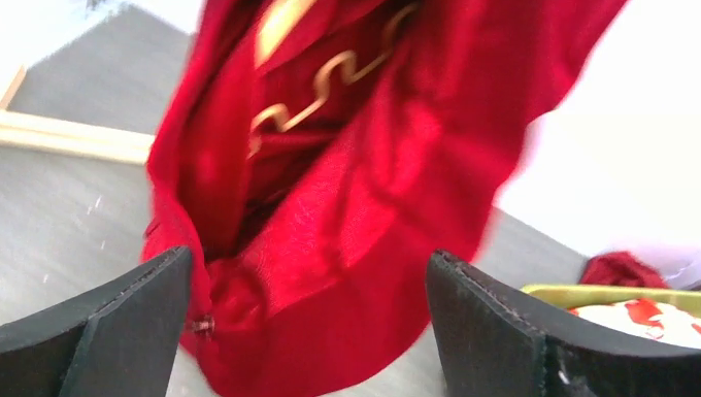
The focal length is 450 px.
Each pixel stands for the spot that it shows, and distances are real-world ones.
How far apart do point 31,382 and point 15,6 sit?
0.863 metres

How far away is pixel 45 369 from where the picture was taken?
65 millimetres

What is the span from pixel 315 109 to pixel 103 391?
0.191 m

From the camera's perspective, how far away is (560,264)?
76.0cm

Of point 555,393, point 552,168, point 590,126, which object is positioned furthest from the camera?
point 552,168

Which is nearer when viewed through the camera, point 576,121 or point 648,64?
point 648,64

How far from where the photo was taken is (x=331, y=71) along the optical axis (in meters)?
0.231

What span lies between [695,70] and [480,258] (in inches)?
14.12

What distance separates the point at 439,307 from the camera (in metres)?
0.134

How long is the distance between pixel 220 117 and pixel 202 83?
15mm

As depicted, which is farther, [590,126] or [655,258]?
[655,258]

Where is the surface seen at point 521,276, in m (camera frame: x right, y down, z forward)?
(0.266, 0.123, 0.721)

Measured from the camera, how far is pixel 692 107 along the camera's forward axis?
1.977 ft

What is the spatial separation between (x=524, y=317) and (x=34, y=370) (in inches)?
3.32

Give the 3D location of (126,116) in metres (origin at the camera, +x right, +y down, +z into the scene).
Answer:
(-0.343, -0.126, 0.656)

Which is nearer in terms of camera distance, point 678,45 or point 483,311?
point 483,311

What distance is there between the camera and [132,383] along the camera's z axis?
0.097 m

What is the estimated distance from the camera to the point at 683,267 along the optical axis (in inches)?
30.47

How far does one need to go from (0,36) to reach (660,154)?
1.026m

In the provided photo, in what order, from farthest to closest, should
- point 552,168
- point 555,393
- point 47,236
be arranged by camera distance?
point 552,168, point 47,236, point 555,393

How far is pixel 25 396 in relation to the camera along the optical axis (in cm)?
6.0

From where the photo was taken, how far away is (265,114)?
0.714ft

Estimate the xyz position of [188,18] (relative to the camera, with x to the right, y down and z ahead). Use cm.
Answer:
(-29.8, -33.1, 79.5)
